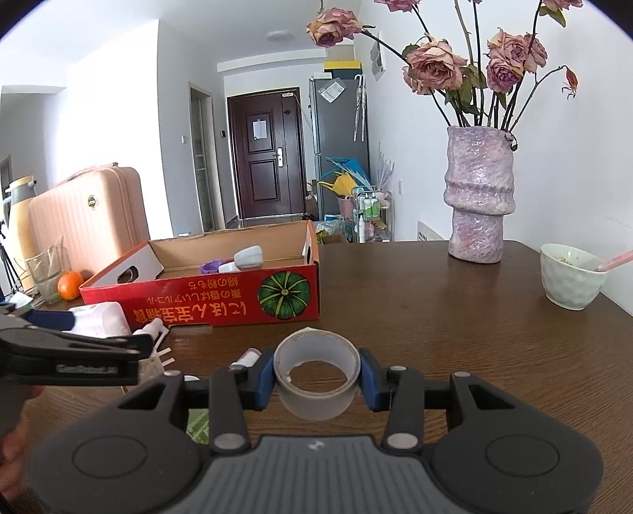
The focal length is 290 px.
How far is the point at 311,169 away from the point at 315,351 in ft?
15.223

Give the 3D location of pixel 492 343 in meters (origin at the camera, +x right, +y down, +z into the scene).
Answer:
(0.184, 0.060, 0.267)

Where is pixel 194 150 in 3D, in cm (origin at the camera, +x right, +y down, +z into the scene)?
(-148.4, -163.5, 305.8)

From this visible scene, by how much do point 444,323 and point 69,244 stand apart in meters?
0.706

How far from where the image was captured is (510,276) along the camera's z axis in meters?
0.411

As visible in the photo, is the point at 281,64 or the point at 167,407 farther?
the point at 281,64

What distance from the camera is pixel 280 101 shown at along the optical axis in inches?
154.29

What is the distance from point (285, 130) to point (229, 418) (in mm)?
4777

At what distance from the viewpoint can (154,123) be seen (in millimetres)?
2143

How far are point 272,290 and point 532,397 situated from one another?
0.281 meters

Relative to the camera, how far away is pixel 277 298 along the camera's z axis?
322 millimetres

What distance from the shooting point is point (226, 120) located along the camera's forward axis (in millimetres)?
4006

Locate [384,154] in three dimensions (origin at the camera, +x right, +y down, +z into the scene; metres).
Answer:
(0.517, -1.007, 2.068)

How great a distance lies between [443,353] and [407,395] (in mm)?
214

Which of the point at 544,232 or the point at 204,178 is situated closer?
the point at 544,232

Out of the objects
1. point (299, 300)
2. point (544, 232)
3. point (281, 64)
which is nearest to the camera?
point (299, 300)

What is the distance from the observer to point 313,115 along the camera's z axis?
102.18 inches

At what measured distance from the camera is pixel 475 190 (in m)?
0.414

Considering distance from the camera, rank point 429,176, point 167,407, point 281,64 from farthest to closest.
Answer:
point 281,64 > point 429,176 > point 167,407

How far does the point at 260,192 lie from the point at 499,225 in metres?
4.527

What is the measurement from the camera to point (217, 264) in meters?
0.482

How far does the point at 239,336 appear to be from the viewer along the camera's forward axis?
12.53 inches

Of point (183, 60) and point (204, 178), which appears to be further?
point (204, 178)
